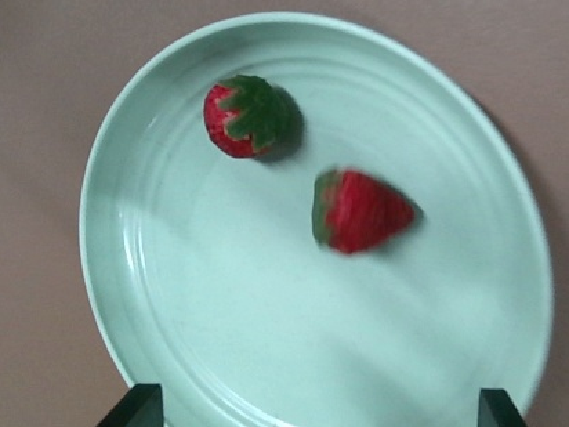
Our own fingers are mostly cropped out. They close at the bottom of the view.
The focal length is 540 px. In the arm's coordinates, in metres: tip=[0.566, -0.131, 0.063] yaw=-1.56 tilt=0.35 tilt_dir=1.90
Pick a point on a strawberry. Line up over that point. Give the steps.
Strawberry: pixel (358, 210)
Going straight down, the gripper lands at: (379, 337)
Gap right in the image ≈ 0.002 m
Gap up in the image ≈ 0.059 m
Image right, in the arm's axes = (cos(yaw), sin(yaw)) = (cos(-1.56), sin(-1.56)) = (0.011, -1.000)
Image up, in the arm's axes = (-sin(yaw), cos(yaw)) = (1.000, 0.011)
Move = gap right · image right + gap up · image up = 0.002 · (0.011, -1.000) + 0.059 · (1.000, 0.011) = (0.059, -0.001) m
New position = tip + move = (0.566, -0.131) + (0.059, -0.001) = (0.625, -0.132) m
Length of the move = √(0.059² + (-0.001)²) = 0.059 m
Lined up to begin with (within 0.02 m)? 0.059 ≥ 0.02, so no
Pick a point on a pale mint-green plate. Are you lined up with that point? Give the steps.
Pale mint-green plate: pixel (321, 372)
Going straight down, the gripper lands at: (379, 337)
Gap right in the image ≈ -0.027 m
Gap up in the image ≈ -0.020 m
Image right, in the arm's axes = (cos(yaw), sin(yaw)) = (cos(-1.56), sin(-1.56)) = (0.011, -1.000)
Image up, in the arm's axes = (-sin(yaw), cos(yaw)) = (1.000, 0.011)
Move = gap right · image right + gap up · image up = -0.027 · (0.011, -1.000) + (-0.020) · (1.000, 0.011) = (-0.020, 0.027) m
New position = tip + move = (0.566, -0.131) + (-0.020, 0.027) = (0.546, -0.104) m
Length of the move = √((-0.020)² + 0.027²) = 0.034 m
Lined up (within 0.02 m)? 0.034 ≥ 0.02, so no
